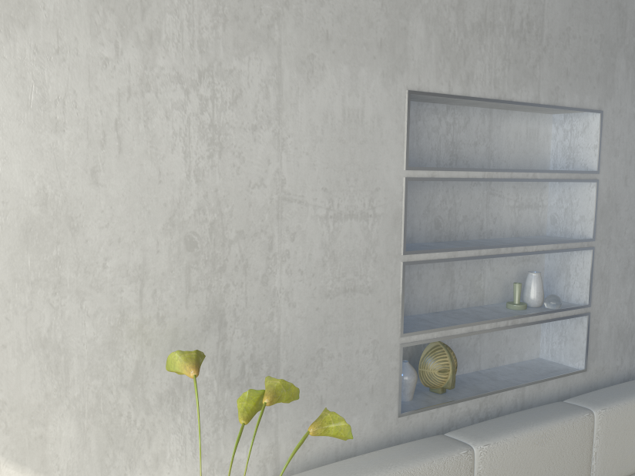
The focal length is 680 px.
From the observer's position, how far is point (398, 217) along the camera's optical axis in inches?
79.0

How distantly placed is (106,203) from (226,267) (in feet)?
1.10

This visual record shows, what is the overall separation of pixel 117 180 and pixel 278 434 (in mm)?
802

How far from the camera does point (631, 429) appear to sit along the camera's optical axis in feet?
7.74

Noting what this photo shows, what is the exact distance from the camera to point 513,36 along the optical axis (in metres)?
2.20

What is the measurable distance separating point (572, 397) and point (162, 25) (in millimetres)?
1830

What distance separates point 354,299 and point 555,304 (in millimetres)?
947

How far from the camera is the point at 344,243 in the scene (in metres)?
1.91

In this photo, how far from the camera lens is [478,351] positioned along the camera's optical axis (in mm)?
2556

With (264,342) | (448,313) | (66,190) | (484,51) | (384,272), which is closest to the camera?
(66,190)

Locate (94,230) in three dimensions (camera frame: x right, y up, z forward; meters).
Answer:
(-0.50, 0.02, 1.54)

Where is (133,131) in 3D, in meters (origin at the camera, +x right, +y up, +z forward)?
(-0.41, 0.24, 1.57)

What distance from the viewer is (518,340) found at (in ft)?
8.77

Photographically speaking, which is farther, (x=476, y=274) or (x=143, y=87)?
(x=476, y=274)

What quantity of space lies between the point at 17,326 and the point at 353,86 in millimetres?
1033

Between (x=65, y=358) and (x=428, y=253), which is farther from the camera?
(x=428, y=253)

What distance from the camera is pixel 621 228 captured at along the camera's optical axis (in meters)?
2.62

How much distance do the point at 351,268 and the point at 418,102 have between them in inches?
27.1

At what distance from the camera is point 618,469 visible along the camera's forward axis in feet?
7.70

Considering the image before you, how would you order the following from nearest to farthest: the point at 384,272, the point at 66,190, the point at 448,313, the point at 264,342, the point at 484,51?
the point at 66,190
the point at 264,342
the point at 384,272
the point at 484,51
the point at 448,313

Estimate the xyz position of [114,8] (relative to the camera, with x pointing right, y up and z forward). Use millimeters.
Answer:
(-443, 501, 1519)

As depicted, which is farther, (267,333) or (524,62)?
(524,62)

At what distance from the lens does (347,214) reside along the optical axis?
75.1 inches
